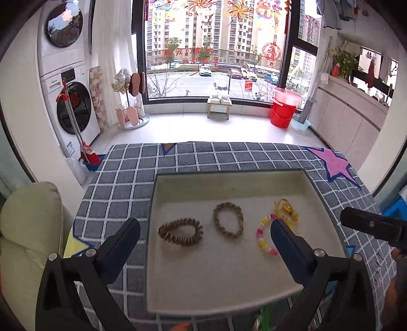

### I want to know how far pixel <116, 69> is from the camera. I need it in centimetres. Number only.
122.0

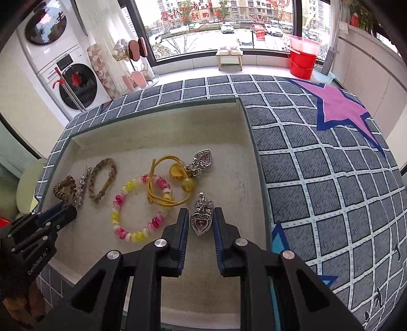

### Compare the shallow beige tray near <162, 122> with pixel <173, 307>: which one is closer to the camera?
pixel <173, 307>

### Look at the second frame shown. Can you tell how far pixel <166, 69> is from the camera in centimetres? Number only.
156.3

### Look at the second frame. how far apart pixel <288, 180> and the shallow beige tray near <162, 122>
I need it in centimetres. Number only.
15.6

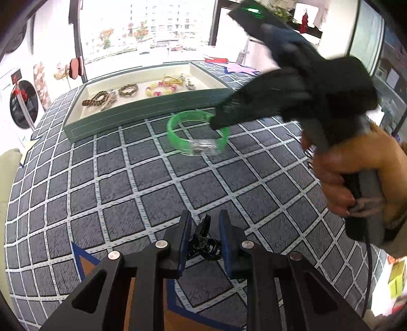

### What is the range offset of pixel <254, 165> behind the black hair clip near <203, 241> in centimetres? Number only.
7.5

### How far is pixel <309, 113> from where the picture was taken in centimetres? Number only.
6.6

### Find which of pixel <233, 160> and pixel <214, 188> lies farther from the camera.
pixel <233, 160>

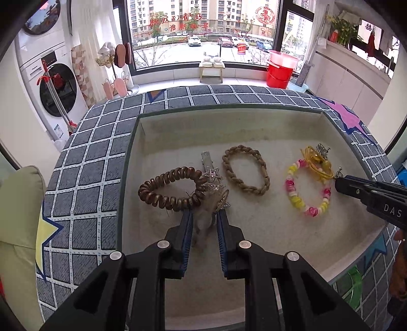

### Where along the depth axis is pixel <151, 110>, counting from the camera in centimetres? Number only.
23.5

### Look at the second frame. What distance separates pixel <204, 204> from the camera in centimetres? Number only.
13.3

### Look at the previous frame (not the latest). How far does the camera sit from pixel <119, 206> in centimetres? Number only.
13.6

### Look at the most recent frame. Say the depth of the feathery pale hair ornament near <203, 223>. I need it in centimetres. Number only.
12.6

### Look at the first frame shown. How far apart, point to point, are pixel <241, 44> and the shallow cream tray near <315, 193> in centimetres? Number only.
189.6

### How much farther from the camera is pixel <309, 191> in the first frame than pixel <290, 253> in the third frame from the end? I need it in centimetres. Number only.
20.0

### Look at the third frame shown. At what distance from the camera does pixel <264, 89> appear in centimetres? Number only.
7.2

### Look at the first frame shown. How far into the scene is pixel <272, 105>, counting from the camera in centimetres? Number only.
167.1

